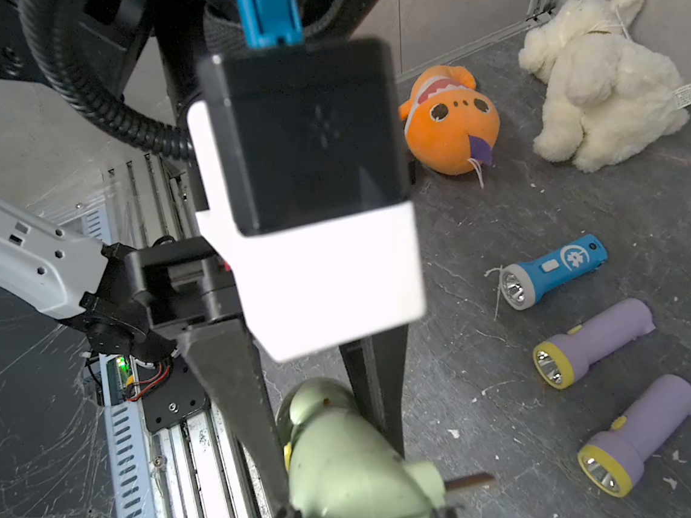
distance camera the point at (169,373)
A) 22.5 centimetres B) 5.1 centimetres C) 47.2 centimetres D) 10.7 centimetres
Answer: C) 47.2 centimetres
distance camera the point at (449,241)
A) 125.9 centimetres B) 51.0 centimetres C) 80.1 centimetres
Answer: B) 51.0 centimetres
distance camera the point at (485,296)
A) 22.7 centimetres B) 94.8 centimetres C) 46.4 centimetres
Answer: C) 46.4 centimetres
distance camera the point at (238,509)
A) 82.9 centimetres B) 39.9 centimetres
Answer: B) 39.9 centimetres
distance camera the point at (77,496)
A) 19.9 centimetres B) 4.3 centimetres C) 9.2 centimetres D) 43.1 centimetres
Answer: D) 43.1 centimetres
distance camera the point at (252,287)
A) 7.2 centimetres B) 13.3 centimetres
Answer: A) 7.2 centimetres
